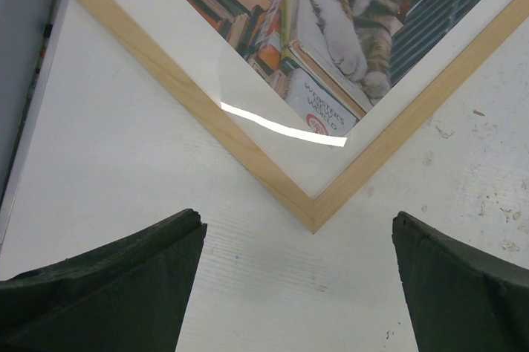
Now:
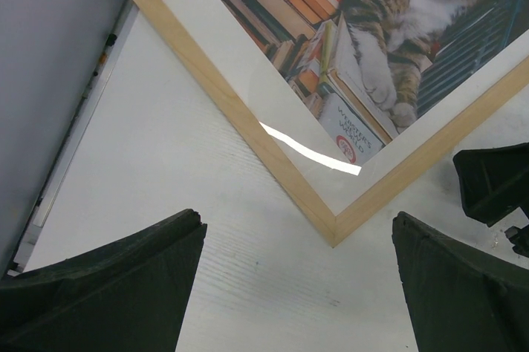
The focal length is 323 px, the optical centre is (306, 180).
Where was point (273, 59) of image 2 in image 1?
[228, 37]
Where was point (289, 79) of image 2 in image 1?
[248, 58]
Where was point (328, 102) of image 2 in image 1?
[294, 78]
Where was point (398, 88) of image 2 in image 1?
[368, 56]
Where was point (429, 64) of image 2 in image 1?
[400, 25]
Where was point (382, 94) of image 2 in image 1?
[351, 64]
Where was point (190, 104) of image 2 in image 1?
[144, 96]
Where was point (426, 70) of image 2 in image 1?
[397, 32]
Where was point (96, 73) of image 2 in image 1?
[38, 70]
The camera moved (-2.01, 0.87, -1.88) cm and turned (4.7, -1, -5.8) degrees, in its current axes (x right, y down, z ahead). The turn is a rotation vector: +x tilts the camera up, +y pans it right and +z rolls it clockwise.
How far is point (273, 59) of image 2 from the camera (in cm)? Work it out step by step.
Match in image 1: (228, 37)
Lens distortion: small
Without the rotation = (228, 37) rotated by (-4.7, 1, 5.8) degrees = (249, 62)
Disparity in x = 249 − 273 = -24 px
Pixels from centre = 249 − 306 = -57 px
Depth = (focal length × move right − pixels from centre × move ahead) ÷ disparity = (323 × (-2.01) − (-57) × (-1.88)) ÷ (-24) = (-649.23 − 107.16) ÷ (-24) = -756.39 ÷ (-24) = 31.5 cm
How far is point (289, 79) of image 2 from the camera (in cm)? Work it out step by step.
Match in image 1: (248, 58)
Lens distortion: small
Without the rotation = (248, 58) rotated by (-4.7, 1, 5.8) degrees = (266, 83)
Disparity in x = 266 − 289 = -23 px
Pixels from centre = 266 − 306 = -40 px
Depth = (focal length × move right − pixels from centre × move ahead) ÷ disparity = (323 × (-2.01) − (-40) × (-1.88)) ÷ (-23) = (-649.23 − 75.2) ÷ (-23) = -724.43 ÷ (-23) = 31.5 cm
